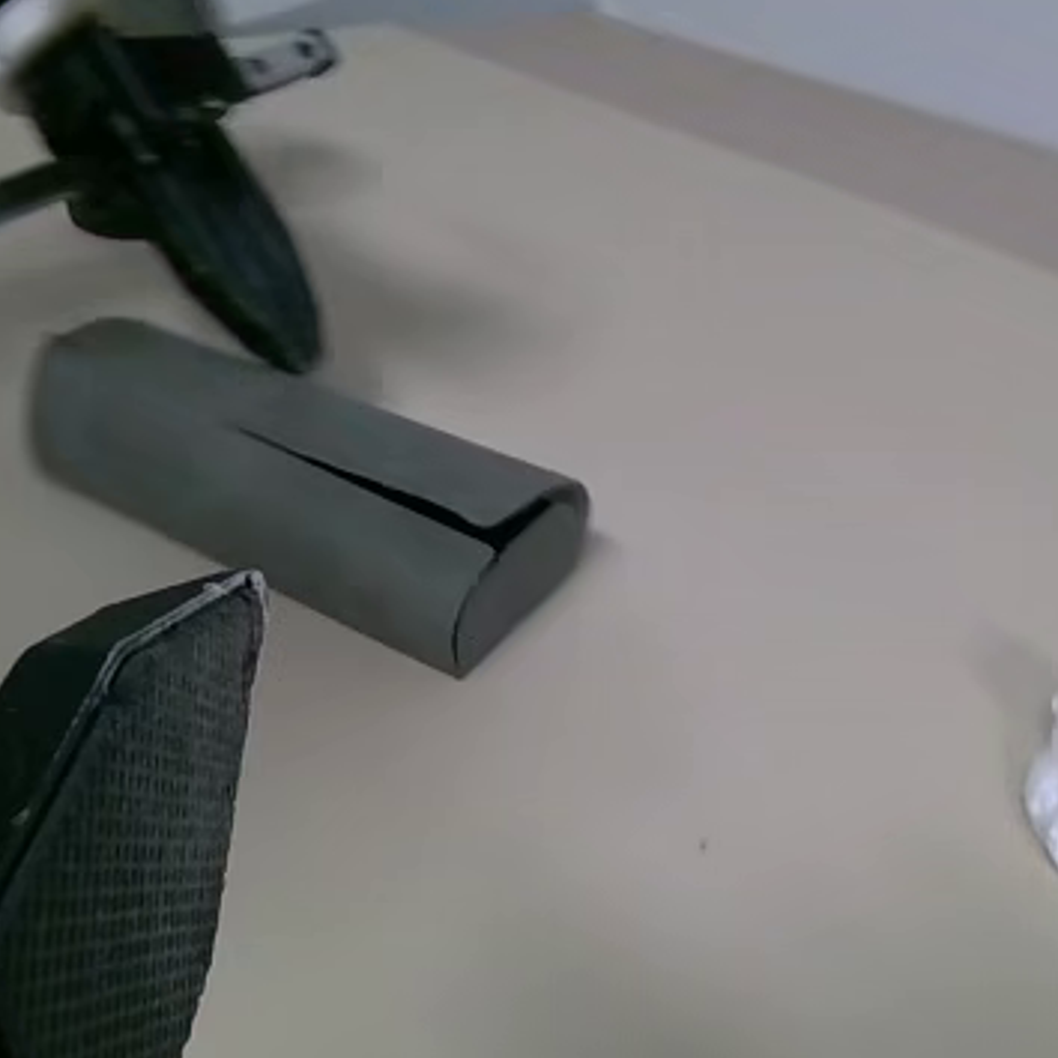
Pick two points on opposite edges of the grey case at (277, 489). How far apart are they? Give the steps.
True span ≈ 15.5 cm
Endpoints: (31, 399), (550, 590)
Span in pixels = √((550 - 31)² + (590 - 399)²) = 553 px
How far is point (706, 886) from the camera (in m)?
0.24
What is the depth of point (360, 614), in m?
0.28
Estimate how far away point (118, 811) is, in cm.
6.9
